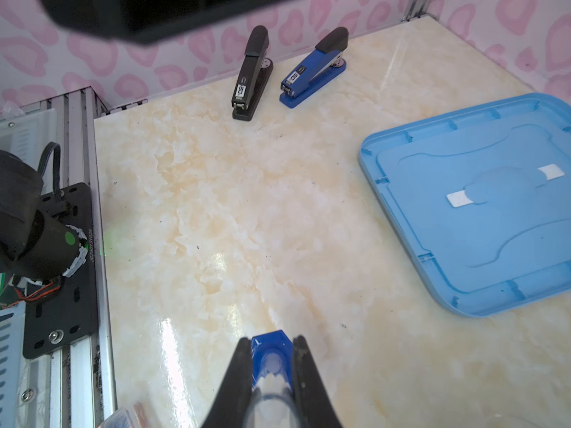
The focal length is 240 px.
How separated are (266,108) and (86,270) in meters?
0.34

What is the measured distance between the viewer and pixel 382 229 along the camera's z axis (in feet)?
1.02

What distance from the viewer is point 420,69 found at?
0.46m

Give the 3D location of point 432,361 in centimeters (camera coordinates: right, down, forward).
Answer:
(14.5, 13.8, 24.9)

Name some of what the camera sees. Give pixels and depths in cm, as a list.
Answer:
- small blue-based cylinder [270,352]: 8.9 cm

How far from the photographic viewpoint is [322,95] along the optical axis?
0.42m

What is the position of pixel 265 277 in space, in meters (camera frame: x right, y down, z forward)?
(-0.024, 0.070, 0.281)

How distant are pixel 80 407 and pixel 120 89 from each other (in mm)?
486

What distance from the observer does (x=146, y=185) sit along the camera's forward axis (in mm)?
335

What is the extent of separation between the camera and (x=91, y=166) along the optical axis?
13.75 inches

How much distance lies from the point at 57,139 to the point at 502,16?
81.0 centimetres

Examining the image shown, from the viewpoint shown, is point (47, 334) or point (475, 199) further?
point (475, 199)

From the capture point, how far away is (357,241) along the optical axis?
304 mm

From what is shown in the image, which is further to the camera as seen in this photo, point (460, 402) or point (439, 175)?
point (439, 175)

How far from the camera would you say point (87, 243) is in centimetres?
28.3

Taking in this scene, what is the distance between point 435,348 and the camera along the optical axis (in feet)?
0.83

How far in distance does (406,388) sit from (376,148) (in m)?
0.28

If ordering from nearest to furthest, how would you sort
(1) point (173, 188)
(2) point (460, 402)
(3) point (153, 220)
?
(2) point (460, 402) → (3) point (153, 220) → (1) point (173, 188)
